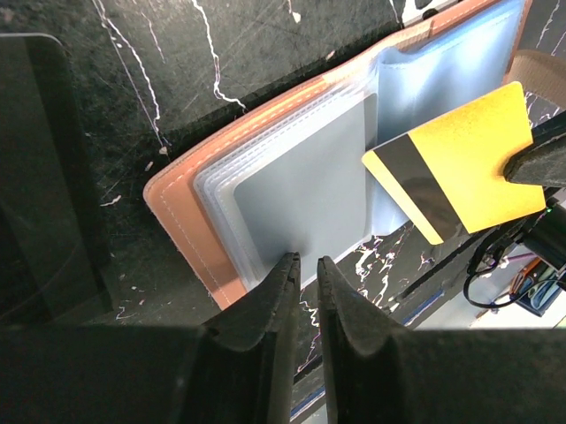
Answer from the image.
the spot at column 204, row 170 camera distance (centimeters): 9.7
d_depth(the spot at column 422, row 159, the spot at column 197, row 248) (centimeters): 2.1
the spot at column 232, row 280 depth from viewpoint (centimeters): 13.5
